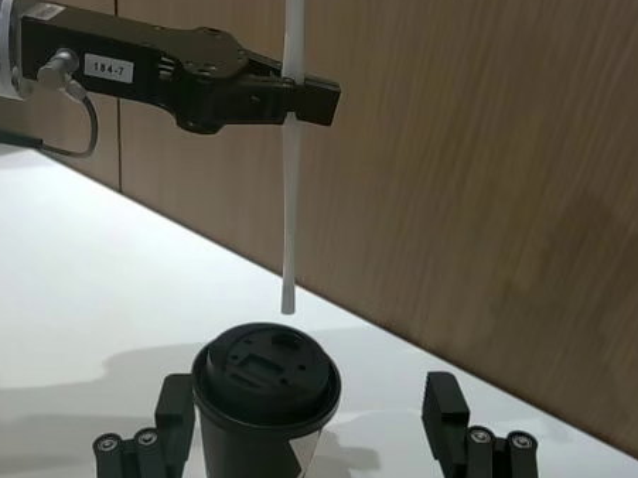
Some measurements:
<question>Compute the depth of the point at (48, 78) in camera coordinates. Use millimetres.</question>
<answer>231 mm</answer>
<question>How far does the point at (186, 214) lie from the point of view of this shot in millimetres?</question>
<answer>683 mm</answer>
<question>Distance from camera: which is greater, the point at (160, 4) or the point at (456, 313)?</question>
<answer>the point at (160, 4)</answer>
